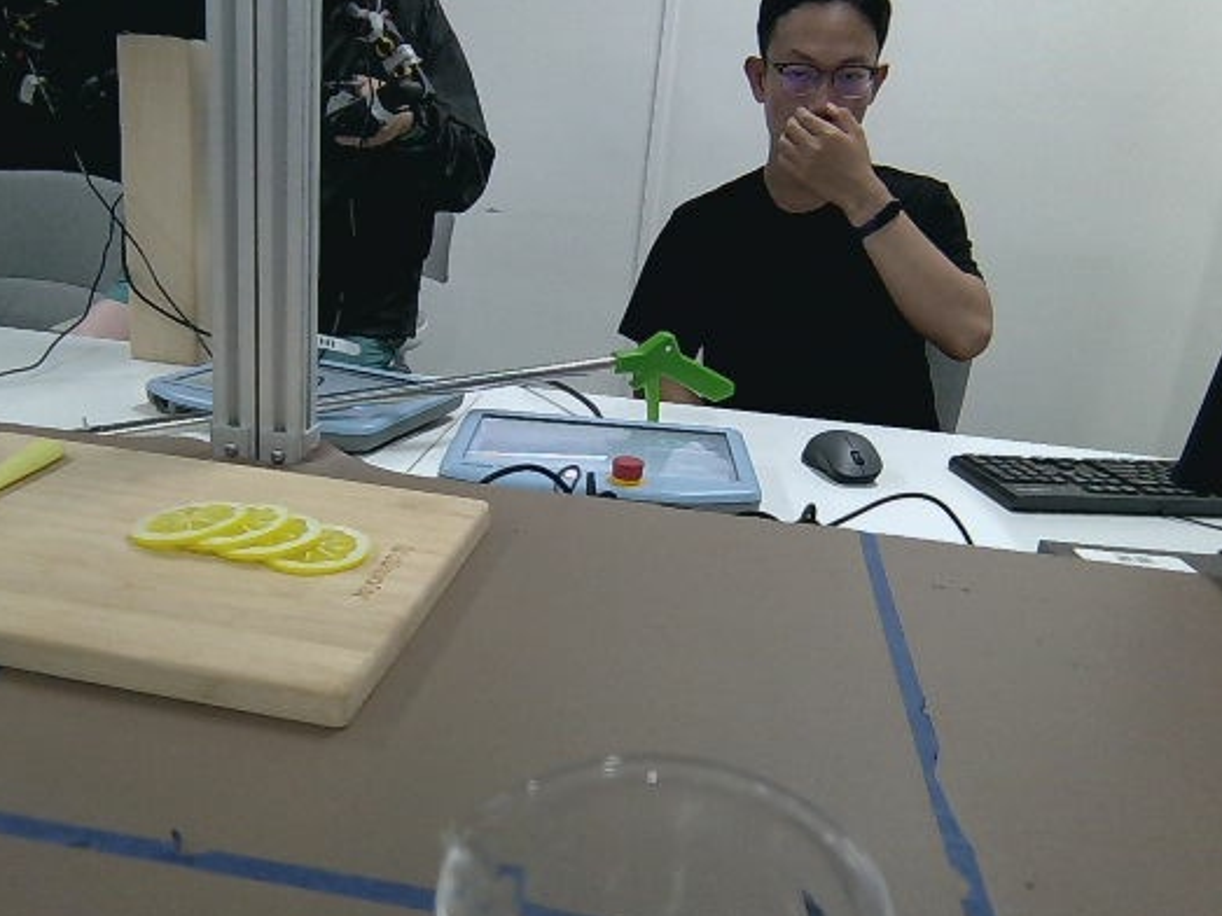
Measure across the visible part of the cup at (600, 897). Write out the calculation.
Real size ~ 14.9 cm
Edges: (438, 897), (886, 897)
Size in the image = 886 - 438 = 448 px
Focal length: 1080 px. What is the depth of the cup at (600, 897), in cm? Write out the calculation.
Distance = focal length * real size / size in the image = 1080 * 14.9 / 448 = 35.9 cm
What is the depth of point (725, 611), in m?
0.571
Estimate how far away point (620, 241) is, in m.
2.566
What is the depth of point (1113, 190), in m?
2.396
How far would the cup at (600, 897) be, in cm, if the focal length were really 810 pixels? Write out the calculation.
Distance = focal length * real size / size in the image = 810 * 14.9 / 448 = 26.9 cm
